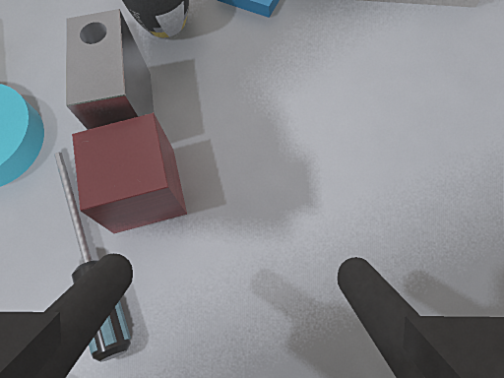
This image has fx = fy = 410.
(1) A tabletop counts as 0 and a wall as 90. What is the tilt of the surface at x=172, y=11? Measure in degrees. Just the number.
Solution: 83
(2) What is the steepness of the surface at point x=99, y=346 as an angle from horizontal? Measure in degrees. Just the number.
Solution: 8
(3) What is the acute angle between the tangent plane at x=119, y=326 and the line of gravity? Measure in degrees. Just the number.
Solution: 37
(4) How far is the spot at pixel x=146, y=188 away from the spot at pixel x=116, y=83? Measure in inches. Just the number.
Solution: 2.3
